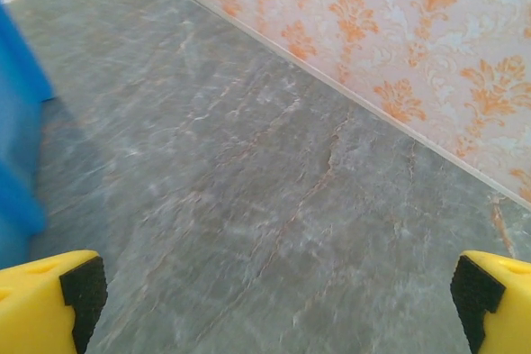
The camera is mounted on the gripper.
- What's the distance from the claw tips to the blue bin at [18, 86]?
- 10.9 inches
